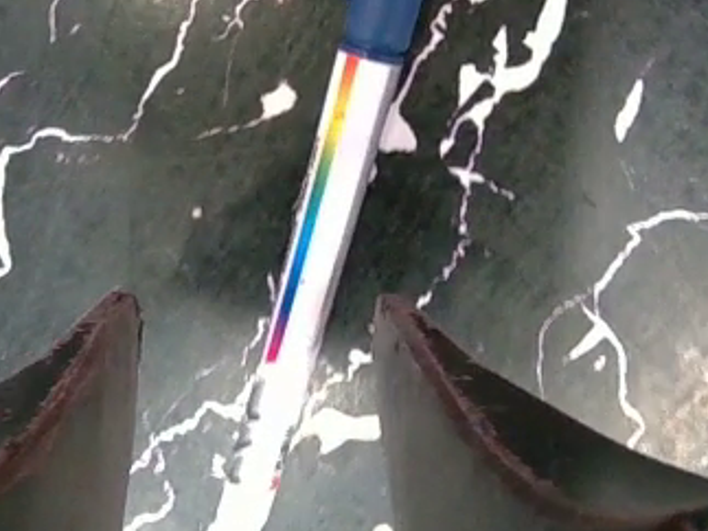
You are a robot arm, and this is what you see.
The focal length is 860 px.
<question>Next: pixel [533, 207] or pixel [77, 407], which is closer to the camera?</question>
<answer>pixel [77, 407]</answer>
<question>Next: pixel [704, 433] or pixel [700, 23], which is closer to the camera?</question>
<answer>pixel [700, 23]</answer>
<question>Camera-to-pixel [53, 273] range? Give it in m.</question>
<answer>0.164 m</answer>
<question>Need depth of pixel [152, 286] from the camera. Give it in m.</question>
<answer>0.163 m</answer>
